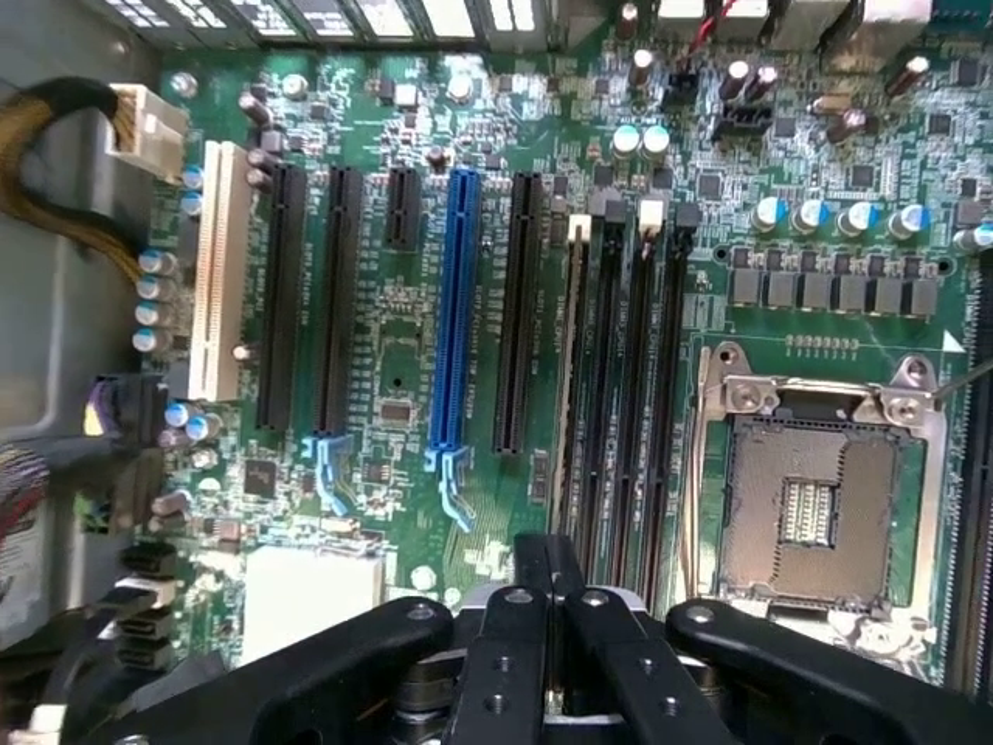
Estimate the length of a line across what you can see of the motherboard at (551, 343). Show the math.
Real size ≈ 27.1 cm
Endpoints: (137, 333), (970, 355)
Apparent size = √((970 − 137)² + (355 − 333)²) = 833 px
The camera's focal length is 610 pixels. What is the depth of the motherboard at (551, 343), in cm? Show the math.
Depth = focal length × real size ÷ apparent size = 610 × 27.1 ÷ 833 = 19.8 cm
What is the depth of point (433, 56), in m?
0.205
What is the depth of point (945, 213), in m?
0.185
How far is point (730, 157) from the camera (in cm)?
19.3
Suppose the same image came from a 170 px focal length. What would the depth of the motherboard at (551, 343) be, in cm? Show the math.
Depth = focal length × real size ÷ apparent size = 170 × 27.1 ÷ 833 = 5.5 cm
